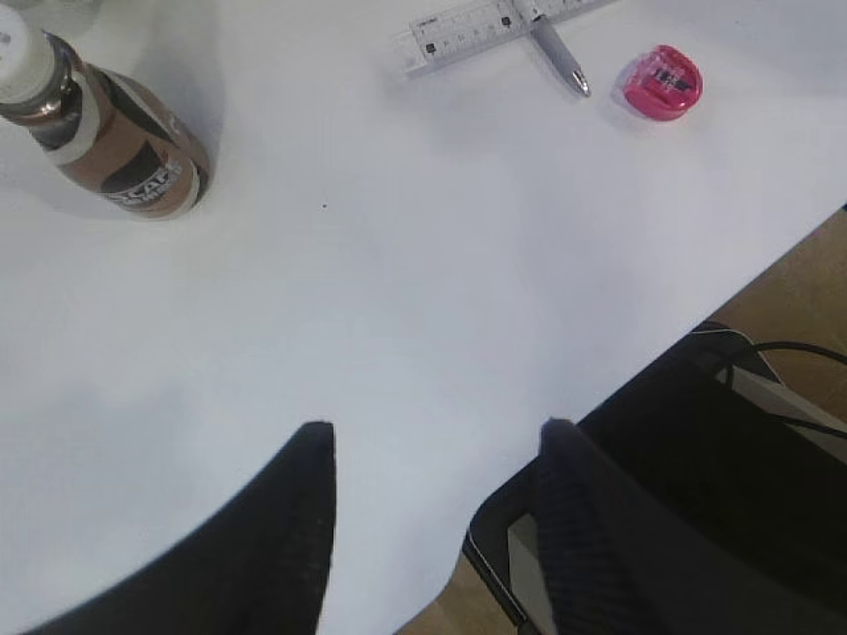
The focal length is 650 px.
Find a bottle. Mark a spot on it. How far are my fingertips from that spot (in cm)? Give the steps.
Where the fingertips would meet: at (436, 467), depth ≈ 12.0 cm
Bottle: at (101, 126), depth ≈ 27.7 cm
Ahead = object depth - fingertip depth = 27.7 - 12.0 = 15.7 cm
Right of the fingertips ≈ -13.8 cm
Down from the fingertips ≈ -10.3 cm
Straight-line distance = √(ahead² + right² + down²) = √(15.7² + (-13.8)² + (-10.3)²) = 23.3 cm
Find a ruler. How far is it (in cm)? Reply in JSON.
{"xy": [442, 39], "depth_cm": 40.3}
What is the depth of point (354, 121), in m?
0.397
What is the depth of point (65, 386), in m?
0.377
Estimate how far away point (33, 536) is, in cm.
36.9
